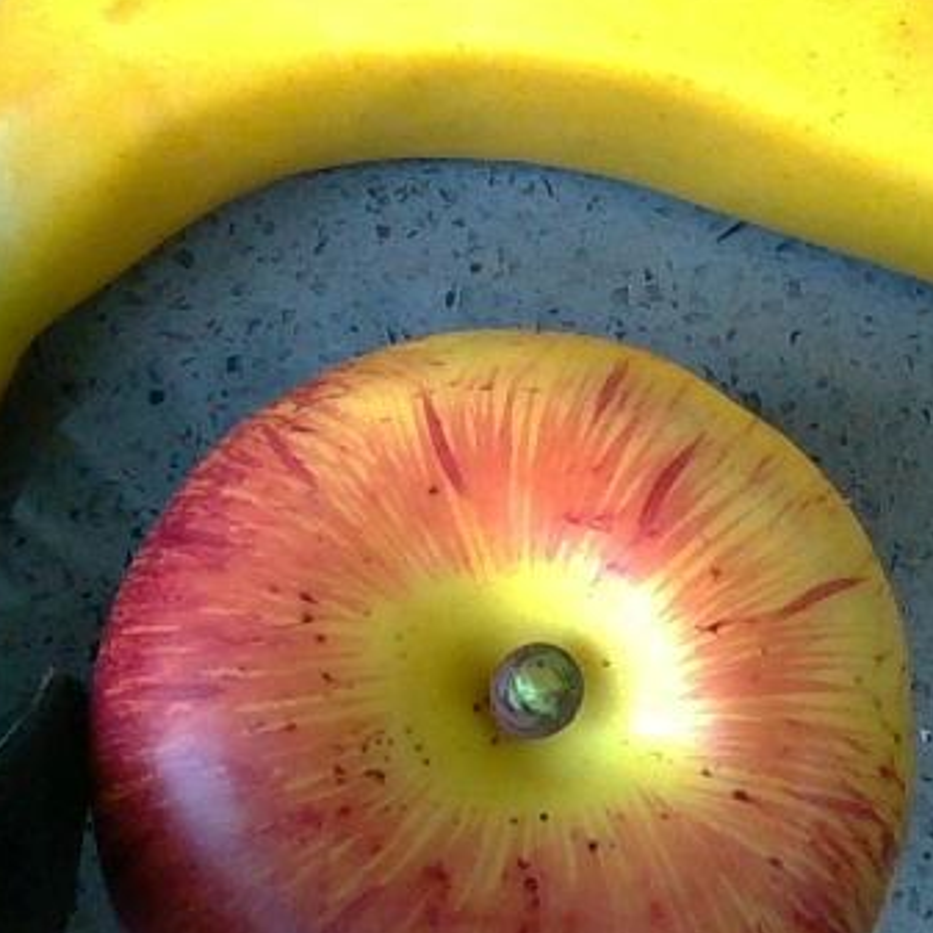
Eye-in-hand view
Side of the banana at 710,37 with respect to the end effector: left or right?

Right

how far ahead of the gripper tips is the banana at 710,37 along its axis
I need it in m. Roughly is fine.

0.06m

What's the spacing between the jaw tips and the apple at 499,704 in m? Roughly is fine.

0.02m

